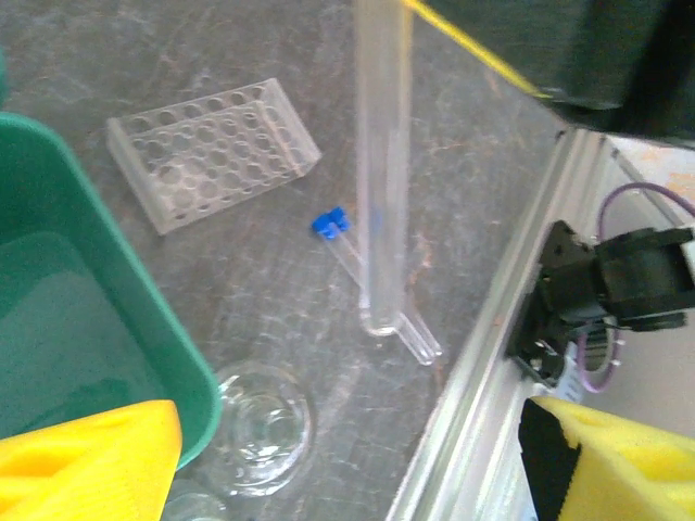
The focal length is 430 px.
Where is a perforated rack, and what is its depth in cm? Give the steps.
Location: (199, 156)
Opposite edges: (128, 179), (294, 110)
Apparent span = √((294 − 128)² + (179 − 110)²) = 180 px
Actual span ≈ 13.4 cm
Depth = focal length × actual span ÷ apparent span = 430 × 13.4 ÷ 180 = 32.0 cm
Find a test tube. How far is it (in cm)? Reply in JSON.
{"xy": [382, 21], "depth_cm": 11.6}
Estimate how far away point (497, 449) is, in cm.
39.1
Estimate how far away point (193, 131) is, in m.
0.329
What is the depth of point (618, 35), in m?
0.082
